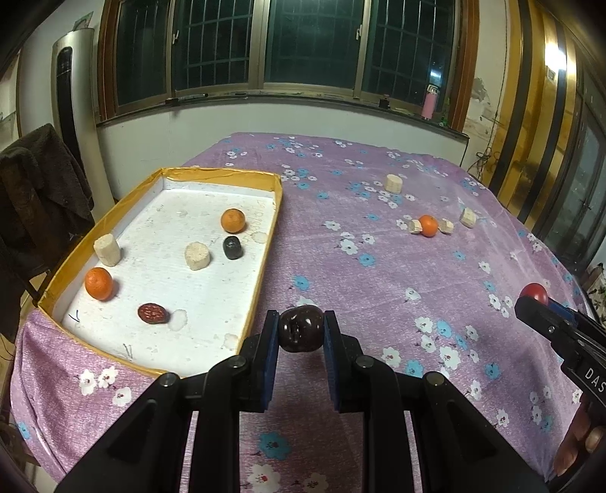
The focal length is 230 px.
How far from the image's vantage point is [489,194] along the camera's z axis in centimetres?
46.7

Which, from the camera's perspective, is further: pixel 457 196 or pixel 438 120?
pixel 438 120

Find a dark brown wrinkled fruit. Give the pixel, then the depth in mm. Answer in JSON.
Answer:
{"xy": [301, 327], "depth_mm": 107}

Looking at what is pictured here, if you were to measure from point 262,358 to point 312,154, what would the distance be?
54.3 cm

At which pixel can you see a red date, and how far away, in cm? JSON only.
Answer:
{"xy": [152, 313], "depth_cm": 17.1}

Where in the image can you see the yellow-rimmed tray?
[258, 271]

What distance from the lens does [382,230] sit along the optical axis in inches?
12.71

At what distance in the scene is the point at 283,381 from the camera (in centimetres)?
16.1

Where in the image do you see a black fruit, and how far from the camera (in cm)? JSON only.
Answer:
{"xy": [232, 248], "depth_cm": 24.5}

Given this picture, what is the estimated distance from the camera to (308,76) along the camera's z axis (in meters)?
1.111

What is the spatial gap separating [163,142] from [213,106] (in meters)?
0.462

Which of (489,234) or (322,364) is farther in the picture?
(489,234)

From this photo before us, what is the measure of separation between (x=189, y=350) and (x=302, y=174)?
0.383m

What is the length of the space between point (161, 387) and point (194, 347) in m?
0.121

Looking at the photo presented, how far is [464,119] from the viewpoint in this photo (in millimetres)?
988

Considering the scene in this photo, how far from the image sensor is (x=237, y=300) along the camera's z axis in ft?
0.700

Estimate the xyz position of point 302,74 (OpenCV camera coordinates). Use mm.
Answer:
(14, -1108, 1106)

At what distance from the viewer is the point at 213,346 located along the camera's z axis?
175mm

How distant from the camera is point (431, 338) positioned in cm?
19.5

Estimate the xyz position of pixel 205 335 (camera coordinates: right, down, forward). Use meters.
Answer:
(-0.082, 0.068, 0.181)
